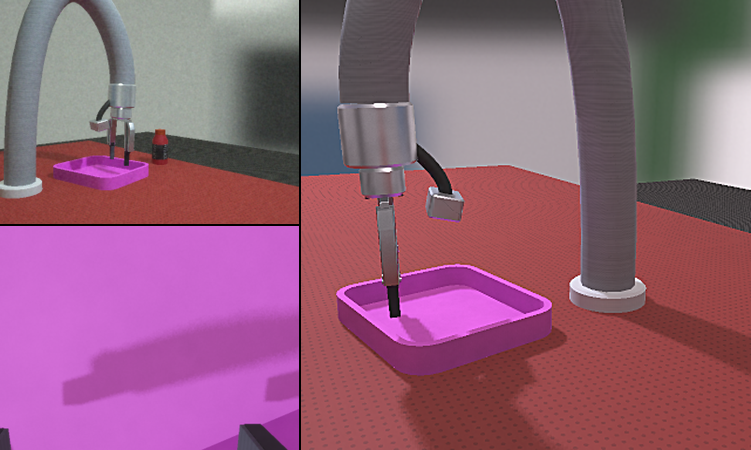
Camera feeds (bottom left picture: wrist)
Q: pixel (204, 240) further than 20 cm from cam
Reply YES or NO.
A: NO.
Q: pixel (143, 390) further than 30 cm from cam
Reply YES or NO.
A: NO.
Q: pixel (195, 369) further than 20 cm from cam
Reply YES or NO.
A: NO.
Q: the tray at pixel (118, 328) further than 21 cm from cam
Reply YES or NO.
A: NO.
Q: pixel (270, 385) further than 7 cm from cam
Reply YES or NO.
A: YES.
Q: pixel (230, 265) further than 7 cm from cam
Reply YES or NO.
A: YES.
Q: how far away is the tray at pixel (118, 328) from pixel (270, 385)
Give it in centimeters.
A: Roughly 6.9 cm.
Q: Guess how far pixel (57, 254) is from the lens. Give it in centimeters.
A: Roughly 10.5 cm.
